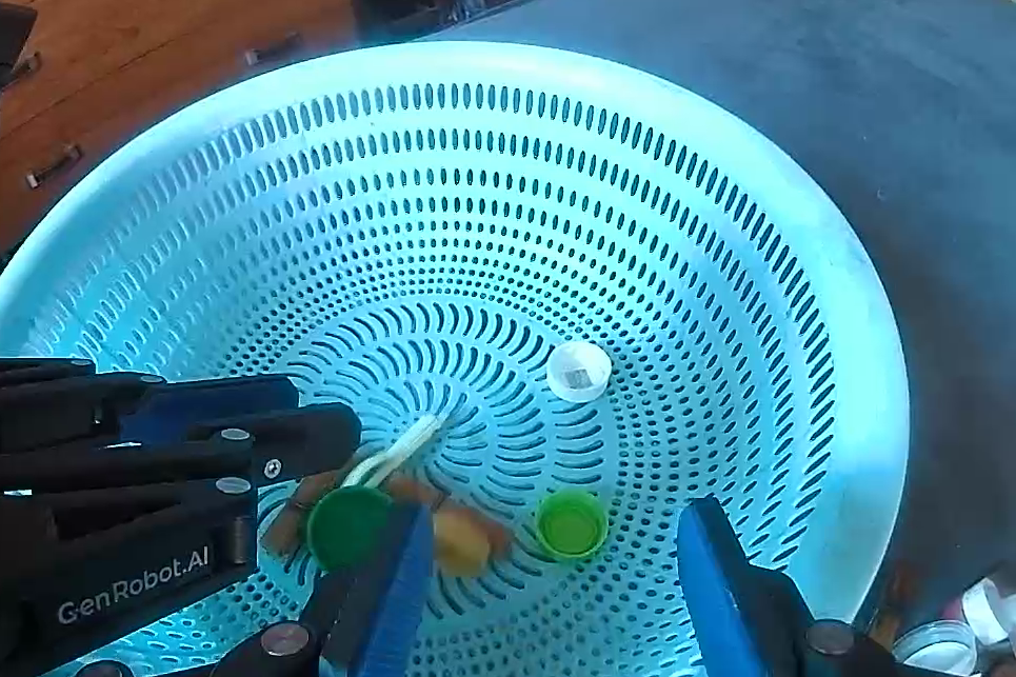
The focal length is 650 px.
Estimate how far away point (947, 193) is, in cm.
41.6
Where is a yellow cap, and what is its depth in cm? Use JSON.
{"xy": [463, 540], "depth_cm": 24.9}
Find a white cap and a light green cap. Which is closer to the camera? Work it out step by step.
White cap: pixel (579, 372), depth ≈ 29.4 cm
Light green cap: pixel (572, 524), depth ≈ 25.4 cm
Comparison: 25.4 < 29.4
Closer to the camera: light green cap
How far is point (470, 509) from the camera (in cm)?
26.2
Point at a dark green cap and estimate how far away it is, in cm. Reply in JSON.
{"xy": [347, 526], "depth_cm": 24.5}
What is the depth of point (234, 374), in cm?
30.1
